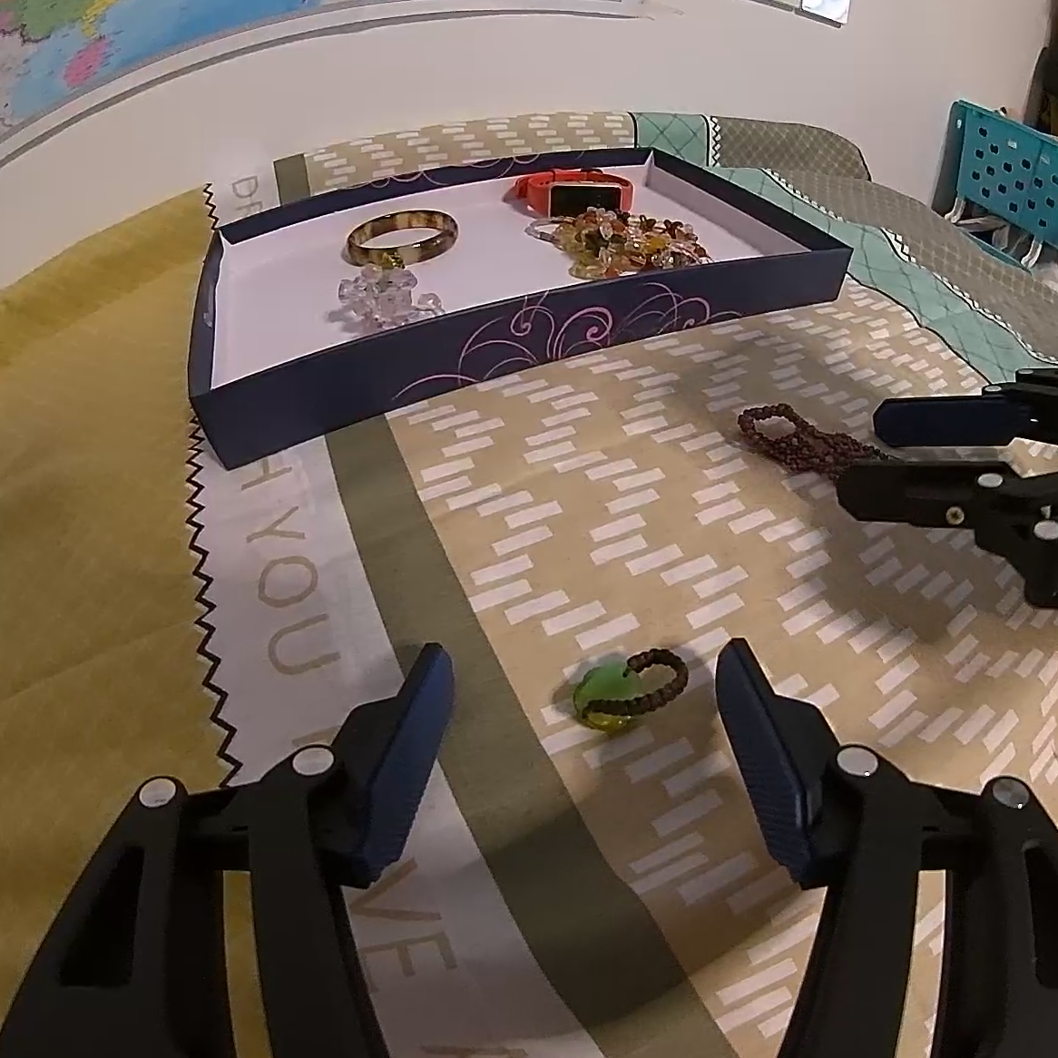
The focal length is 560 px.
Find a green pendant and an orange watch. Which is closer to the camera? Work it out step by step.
Green pendant: at (611, 681), depth ≈ 12.2 cm
Orange watch: at (570, 190), depth ≈ 28.0 cm
Compare the depths: 12.2 < 28.0
Closer to the camera: green pendant
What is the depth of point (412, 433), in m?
0.18
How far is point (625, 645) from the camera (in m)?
0.13
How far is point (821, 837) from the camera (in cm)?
6.3
